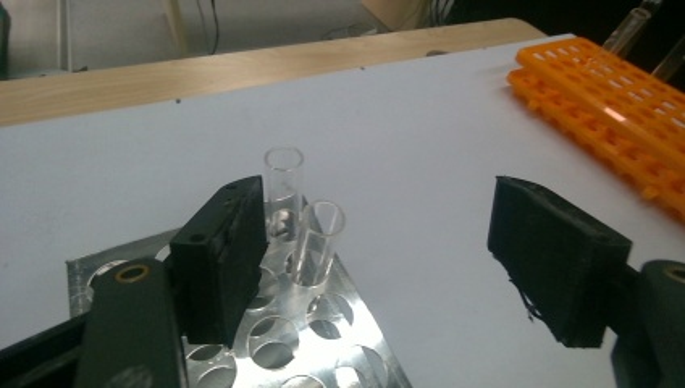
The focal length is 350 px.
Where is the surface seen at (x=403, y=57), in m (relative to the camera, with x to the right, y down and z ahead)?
(0.082, -0.184, 0.472)

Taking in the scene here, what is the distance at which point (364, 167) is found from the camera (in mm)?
297

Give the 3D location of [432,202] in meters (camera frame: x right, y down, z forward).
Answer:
(0.072, 0.007, 0.283)

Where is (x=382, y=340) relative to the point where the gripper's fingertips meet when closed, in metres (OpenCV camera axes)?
(0.005, 0.054, 0.024)

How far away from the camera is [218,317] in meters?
0.07

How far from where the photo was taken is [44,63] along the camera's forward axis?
1.40 m

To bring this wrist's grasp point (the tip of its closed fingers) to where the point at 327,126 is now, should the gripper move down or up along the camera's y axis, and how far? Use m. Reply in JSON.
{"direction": "up", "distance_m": 0.064}

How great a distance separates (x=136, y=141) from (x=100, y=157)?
0.03 metres

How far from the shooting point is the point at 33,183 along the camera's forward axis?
24.0cm

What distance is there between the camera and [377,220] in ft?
0.86

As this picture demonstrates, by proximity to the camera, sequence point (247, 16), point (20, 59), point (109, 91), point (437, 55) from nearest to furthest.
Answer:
1. point (109, 91)
2. point (437, 55)
3. point (20, 59)
4. point (247, 16)

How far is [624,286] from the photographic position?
6.7cm

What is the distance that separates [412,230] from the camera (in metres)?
0.26

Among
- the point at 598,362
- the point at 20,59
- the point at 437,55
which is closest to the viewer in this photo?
the point at 598,362

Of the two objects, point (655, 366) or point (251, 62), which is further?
point (251, 62)

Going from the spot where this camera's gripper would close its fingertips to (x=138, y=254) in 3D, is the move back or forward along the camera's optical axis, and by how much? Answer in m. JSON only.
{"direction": "forward", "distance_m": 0.028}

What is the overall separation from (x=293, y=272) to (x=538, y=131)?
13.17 inches

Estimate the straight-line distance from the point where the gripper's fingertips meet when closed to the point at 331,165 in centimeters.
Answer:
18.5

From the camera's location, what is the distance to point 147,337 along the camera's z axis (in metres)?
0.05

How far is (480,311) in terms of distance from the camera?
22.8 cm

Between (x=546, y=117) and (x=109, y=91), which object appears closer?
(x=109, y=91)

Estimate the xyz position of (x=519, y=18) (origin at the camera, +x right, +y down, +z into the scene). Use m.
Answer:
(0.614, -0.610, 1.208)

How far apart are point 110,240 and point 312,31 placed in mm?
1823

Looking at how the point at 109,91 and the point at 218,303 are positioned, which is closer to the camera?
the point at 218,303

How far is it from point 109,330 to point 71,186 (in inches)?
9.78

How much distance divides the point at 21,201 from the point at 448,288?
29.0 cm

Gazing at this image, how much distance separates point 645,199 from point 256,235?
382 millimetres
